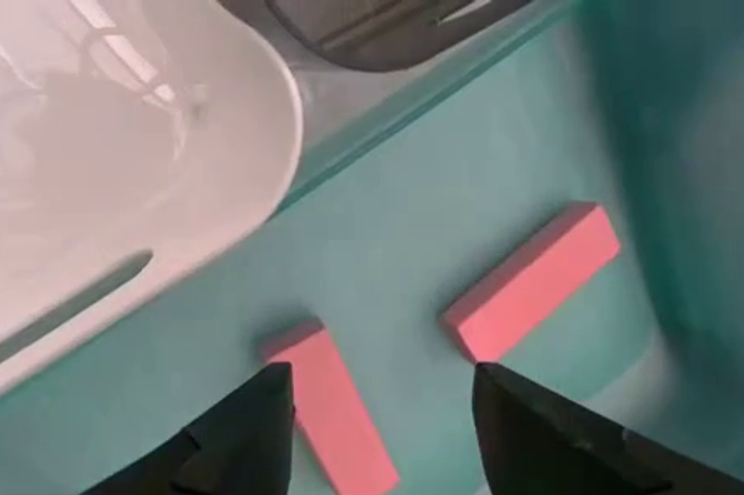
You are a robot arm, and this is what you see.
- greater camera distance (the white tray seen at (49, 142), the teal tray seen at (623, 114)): the teal tray
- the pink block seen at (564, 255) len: 7.5 centimetres
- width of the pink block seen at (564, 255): 2.7 centimetres
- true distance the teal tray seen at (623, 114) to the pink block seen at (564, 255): 5.7 centimetres
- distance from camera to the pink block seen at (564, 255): 20.6 centimetres
